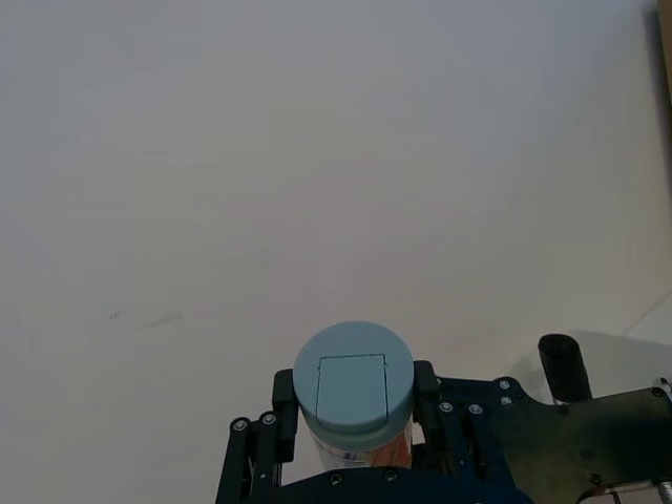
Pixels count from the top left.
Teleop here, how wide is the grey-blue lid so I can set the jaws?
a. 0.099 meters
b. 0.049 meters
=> b
